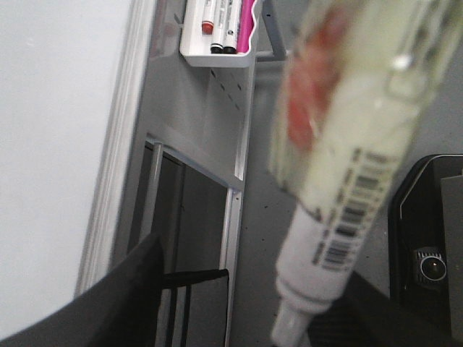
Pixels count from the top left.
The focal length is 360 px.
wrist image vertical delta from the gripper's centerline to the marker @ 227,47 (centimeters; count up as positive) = +5
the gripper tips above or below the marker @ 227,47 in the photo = below
